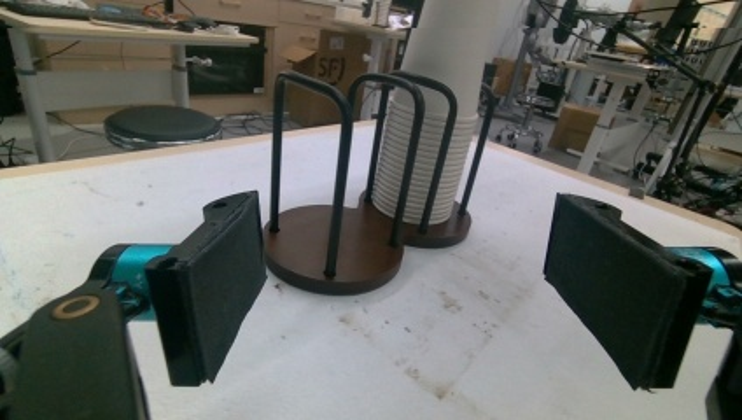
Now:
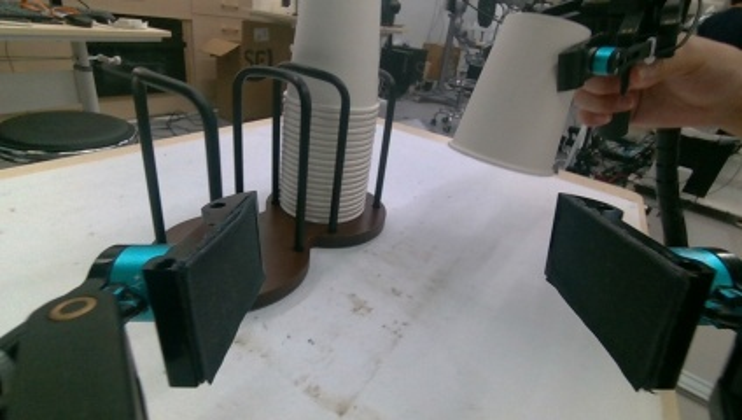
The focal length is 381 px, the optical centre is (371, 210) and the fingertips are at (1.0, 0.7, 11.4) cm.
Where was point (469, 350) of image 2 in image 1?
[559, 359]
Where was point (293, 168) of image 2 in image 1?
[392, 170]
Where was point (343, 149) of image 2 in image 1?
[444, 155]
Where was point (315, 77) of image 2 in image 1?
[426, 86]
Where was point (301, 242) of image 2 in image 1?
[396, 239]
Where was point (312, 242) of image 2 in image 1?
[403, 240]
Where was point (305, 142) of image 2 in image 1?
[414, 146]
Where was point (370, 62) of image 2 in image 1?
[475, 74]
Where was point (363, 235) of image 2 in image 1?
[449, 239]
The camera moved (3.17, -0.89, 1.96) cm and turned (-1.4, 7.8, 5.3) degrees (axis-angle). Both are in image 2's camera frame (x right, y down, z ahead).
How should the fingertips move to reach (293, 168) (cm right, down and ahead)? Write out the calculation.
Match in image 1: (392, 170)
Lens distortion: small
Without the rotation = (392, 170) rotated by (1.4, -7.8, -5.3) degrees = (336, 161)
Shift in x = 336 - 293 = 43 px
Pixels from centre = 336 - 371 = -35 px
Depth = (focal length * move right - pixels from centre * move ahead) / shift = (381 * 3.17 - (-35) * 1.96) / 43 = (1207.77 - (-68.6)) / 43 = 1276.37 / 43 = 29.7 cm
Right of the camera = (x - centre x) * depth / focal length = (293 - 371) * 29.7 / 381 = -6.1 cm
Down from the camera = (y - centre y) * depth / focal length = (168 - 210) * 29.7 / 381 = -3.3 cm
Offset = (right, down, depth) - fingertips = (-6.1, -3.3, 29.7) - (1.0, 0.7, 11.4) = (-7.1, -4.0, 18.3) cm
Is that point where the fingertips would close? no
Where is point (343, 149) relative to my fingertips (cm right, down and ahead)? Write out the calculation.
Match in image 1: (444, 155)
Lens distortion: small
Without the rotation = (444, 155) rotated by (1.4, -7.8, -5.3) degrees = (386, 142)
Shift in x = 386 - 343 = 43 px
Pixels from centre = 386 - 371 = 15 px
Depth = (focal length * move right - pixels from centre * move ahead) / shift = (381 * 3.17 - 15 * 1.96) / 43 = (1207.77 - 29.4) / 43 = 1178.37 / 43 = 27.4 cm
Right of the camera = (x - centre x) * depth / focal length = (343 - 371) * 27.4 / 381 = -2.0 cm
Down from the camera = (y - centre y) * depth / focal length = (149 - 210) * 27.4 / 381 = -4.4 cm
Offset = (right, down, depth) - fingertips = (-2.0, -4.4, 27.4) - (1.0, 0.7, 11.4) = (-3.0, -5.1, 16.0) cm
Is that point where the fingertips would close? no
